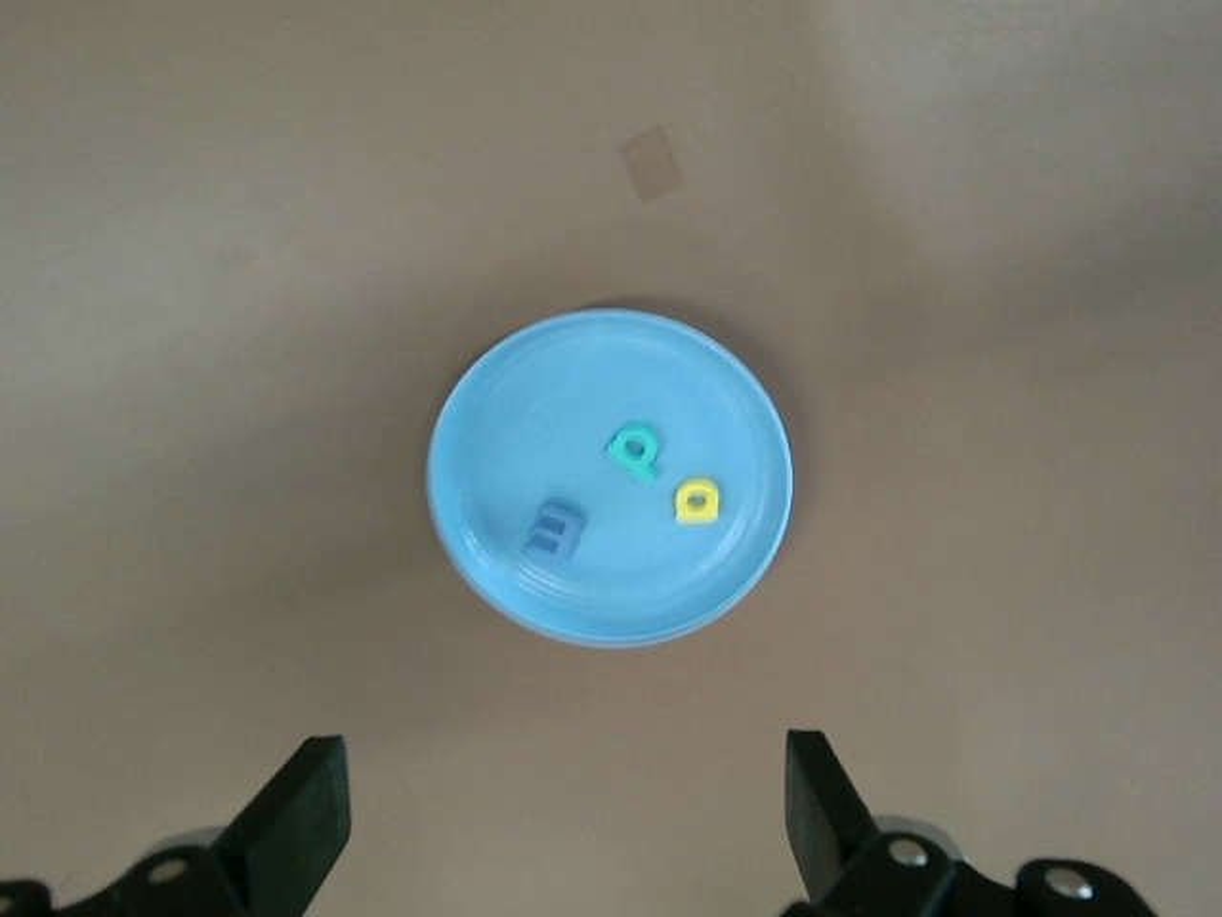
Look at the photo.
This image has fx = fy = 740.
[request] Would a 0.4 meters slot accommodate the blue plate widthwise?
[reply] Yes
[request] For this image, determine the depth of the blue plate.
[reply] The depth is 0.419 meters.
